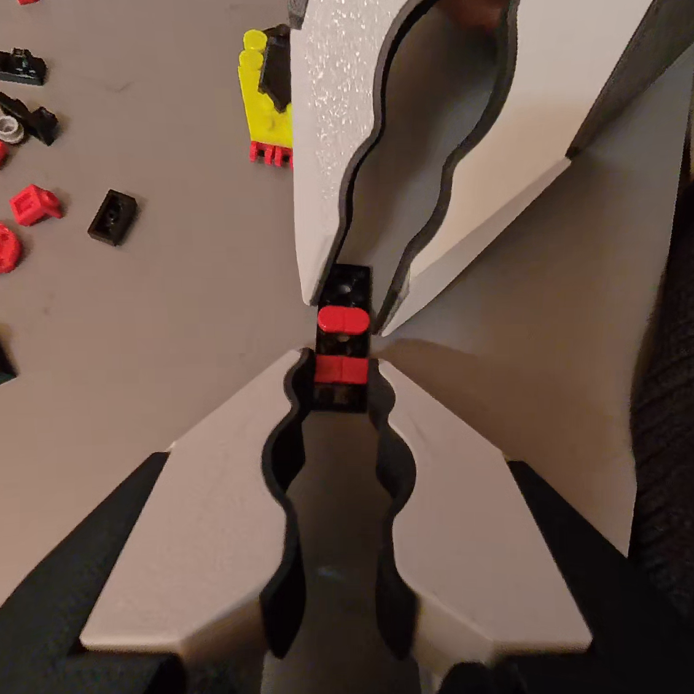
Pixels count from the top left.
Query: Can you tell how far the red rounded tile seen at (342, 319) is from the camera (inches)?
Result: I'd say 6.1 in.
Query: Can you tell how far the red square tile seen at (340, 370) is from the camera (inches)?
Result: I'd say 5.9 in.
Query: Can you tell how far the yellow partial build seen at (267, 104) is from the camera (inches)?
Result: I'd say 6.8 in.
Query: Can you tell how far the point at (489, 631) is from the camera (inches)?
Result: I'd say 2.4 in.
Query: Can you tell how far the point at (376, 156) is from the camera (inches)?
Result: I'd say 7.3 in.
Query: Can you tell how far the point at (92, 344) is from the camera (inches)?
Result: I'd say 5.8 in.
